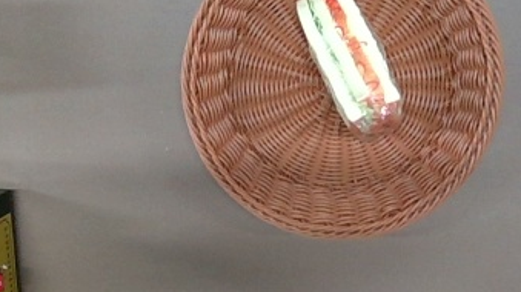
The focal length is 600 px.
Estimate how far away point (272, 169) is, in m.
0.607
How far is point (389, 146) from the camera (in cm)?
59.7
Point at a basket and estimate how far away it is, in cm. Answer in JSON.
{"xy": [240, 125], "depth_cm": 59.9}
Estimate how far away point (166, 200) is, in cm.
63.8
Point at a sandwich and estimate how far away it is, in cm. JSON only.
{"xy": [348, 54], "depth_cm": 49.6}
